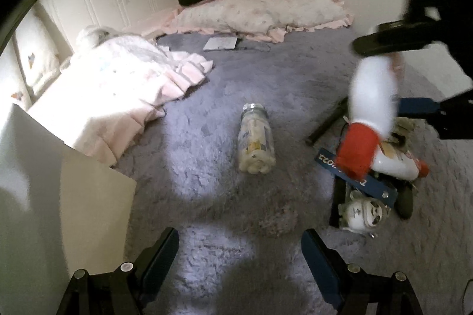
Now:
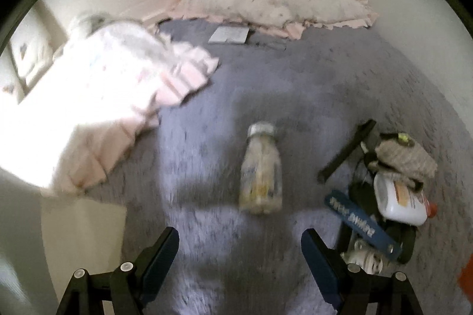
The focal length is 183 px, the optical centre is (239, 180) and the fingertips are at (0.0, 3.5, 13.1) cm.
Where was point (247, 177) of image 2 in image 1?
[243, 140]
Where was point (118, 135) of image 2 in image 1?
[129, 123]
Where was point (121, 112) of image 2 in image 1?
[131, 104]
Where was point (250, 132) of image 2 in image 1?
[243, 109]
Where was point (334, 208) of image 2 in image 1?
[324, 163]
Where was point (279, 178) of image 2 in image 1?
[270, 140]
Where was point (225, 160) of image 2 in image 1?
[223, 136]
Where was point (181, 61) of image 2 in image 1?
[181, 63]
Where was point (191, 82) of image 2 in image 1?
[191, 79]
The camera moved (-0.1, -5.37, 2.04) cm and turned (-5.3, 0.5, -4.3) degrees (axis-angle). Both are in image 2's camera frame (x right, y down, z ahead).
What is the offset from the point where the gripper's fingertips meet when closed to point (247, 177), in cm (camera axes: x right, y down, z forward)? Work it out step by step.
Match in image 1: (243, 140)
Lens distortion: small
With the camera's turn undone = (243, 140) rotated by (5.3, -0.5, 4.3) degrees = (245, 122)
Disparity in y = 122 − 177 = -55 px
Pixels from centre = 122 − 180 = -58 px
Depth = (focal length × move down − pixels from centre × move ahead) / disparity = (183 × (-5.37) − (-58) × 2.04) / (-55) = (-982.71 − (-118.32)) / (-55) = -864.39 / (-55) = 15.7 cm
Right of the camera = (x − centre x) × depth / focal length = (247 − 239) × 15.7 / 183 = 0.7 cm
Down from the camera = (y − centre y) × depth / focal length = (177 − 180) × 15.7 / 183 = -0.3 cm
Offset = (right, down, depth) − fingertips = (0.7, -0.3, 15.7) − (0.0, 3.5, 13.1) = (0.7, -3.8, 2.6) cm
Would closing now pinch that exact spot? no
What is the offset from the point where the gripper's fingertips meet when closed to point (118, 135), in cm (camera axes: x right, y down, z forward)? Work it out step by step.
Match in image 1: (129, 123)
Lens distortion: too large to triangulate
Estimated depth ≈ 17.6 cm
Right of the camera ≈ -14.3 cm
Down from the camera ≈ -5.3 cm
Offset = (right, down, depth) − fingertips = (-14.3, -5.3, 17.6) − (0.0, 3.5, 13.1) = (-14.3, -8.8, 4.5) cm
Would closing now pinch that exact spot? no
